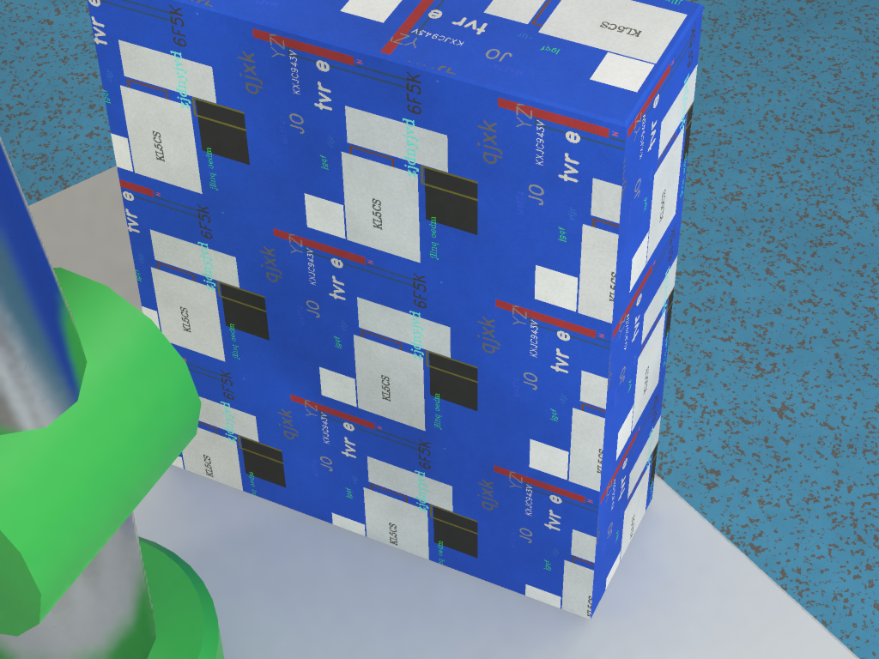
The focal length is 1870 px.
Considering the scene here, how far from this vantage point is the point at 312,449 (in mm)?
605

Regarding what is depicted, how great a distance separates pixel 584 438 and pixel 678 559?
9.6 centimetres

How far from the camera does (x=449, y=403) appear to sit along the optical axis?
55.8cm

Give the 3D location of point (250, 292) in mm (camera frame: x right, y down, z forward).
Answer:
(-57, -11, 565)

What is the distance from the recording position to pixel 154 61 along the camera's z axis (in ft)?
1.691

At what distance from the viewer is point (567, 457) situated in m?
0.551

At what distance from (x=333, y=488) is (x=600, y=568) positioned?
92 millimetres

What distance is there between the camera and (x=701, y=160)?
1.748 m

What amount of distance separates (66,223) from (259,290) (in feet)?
0.662

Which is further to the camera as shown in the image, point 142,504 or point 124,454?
point 142,504

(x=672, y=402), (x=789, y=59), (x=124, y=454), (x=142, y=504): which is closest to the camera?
(x=124, y=454)

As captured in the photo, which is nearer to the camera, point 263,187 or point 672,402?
point 263,187

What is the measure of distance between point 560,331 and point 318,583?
0.147 meters

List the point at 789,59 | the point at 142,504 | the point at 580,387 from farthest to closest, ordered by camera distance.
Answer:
the point at 789,59
the point at 142,504
the point at 580,387

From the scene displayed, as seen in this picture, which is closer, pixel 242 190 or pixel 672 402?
pixel 242 190

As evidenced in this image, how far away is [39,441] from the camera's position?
463mm

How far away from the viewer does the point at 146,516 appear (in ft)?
2.078

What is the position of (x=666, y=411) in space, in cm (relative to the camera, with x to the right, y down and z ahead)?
(18.5, 6.7, 152.6)

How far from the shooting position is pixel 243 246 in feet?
1.811

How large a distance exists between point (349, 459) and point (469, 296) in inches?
3.93

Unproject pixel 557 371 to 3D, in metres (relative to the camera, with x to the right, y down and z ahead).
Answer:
(0.033, 0.012, 0.527)

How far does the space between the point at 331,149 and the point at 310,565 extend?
168 millimetres

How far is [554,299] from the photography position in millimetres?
508
